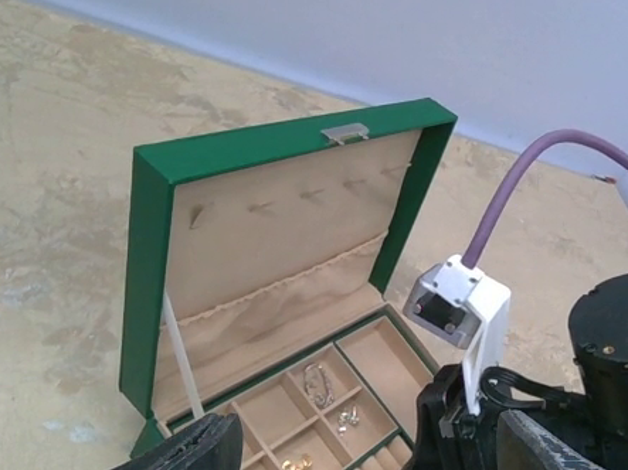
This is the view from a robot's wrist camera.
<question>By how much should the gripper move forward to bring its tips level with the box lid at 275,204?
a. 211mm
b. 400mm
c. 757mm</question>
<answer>a. 211mm</answer>
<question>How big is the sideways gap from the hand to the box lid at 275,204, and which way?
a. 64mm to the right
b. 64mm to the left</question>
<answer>b. 64mm to the left</answer>
